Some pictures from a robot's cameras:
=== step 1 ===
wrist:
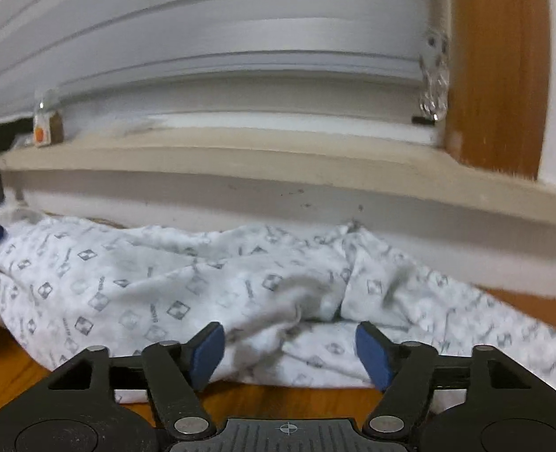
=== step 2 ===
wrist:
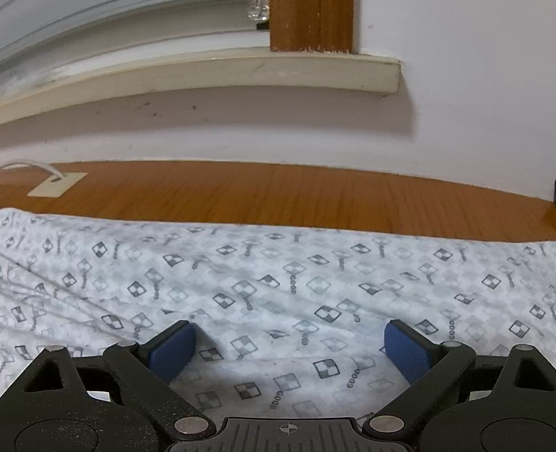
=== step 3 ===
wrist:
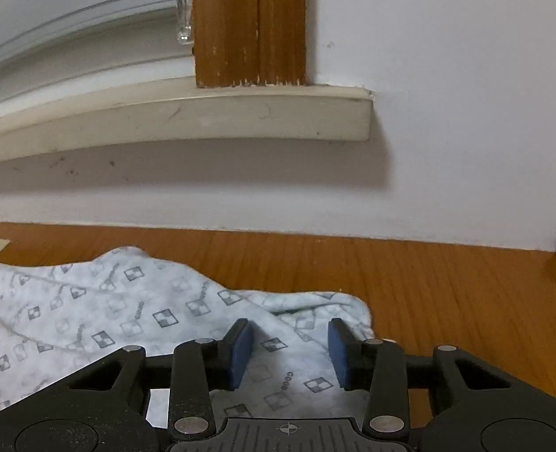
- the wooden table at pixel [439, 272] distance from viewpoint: 8.0 inches
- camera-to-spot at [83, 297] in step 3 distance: 6.4 inches
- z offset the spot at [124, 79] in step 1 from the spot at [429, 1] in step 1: 5.8 inches
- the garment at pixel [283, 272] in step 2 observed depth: 7.1 inches
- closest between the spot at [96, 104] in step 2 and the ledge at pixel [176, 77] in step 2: the ledge at pixel [176, 77] in step 2
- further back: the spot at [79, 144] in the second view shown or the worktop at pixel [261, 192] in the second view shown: the spot at [79, 144] in the second view shown
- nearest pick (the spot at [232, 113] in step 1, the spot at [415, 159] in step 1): the spot at [415, 159] in step 1
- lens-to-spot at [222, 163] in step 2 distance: 13.4 inches
